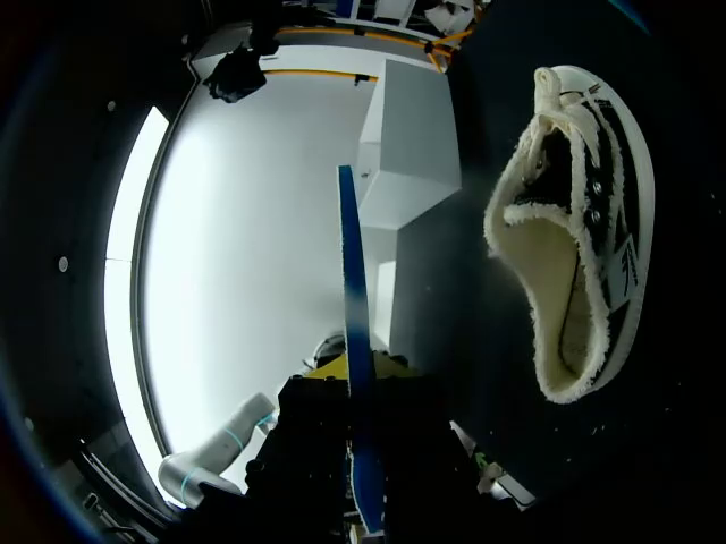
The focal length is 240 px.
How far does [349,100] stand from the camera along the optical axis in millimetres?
1557

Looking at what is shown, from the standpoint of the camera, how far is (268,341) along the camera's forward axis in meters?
1.449

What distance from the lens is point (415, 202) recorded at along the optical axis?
463 millimetres

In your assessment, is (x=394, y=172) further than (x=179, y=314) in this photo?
No

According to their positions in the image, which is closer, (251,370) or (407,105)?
(407,105)

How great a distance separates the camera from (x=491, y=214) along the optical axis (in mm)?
138

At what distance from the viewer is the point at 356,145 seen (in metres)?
1.573

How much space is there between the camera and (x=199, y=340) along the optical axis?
1.371 metres

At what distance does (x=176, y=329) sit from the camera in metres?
1.341

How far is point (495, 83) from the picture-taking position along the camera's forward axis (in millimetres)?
232

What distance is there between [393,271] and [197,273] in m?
1.312

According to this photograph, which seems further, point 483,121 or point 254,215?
point 254,215

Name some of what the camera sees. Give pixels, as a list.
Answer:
- insole (349, 295)
- fleece-lined shoe (579, 227)

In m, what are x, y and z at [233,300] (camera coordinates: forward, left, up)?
(1.420, 0.871, -0.214)

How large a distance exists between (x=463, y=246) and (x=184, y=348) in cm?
190.4

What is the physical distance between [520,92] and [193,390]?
224.8 cm

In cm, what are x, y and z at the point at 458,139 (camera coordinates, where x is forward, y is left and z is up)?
(35.7, -16.7, 22.8)

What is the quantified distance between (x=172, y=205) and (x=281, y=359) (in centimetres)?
141.7
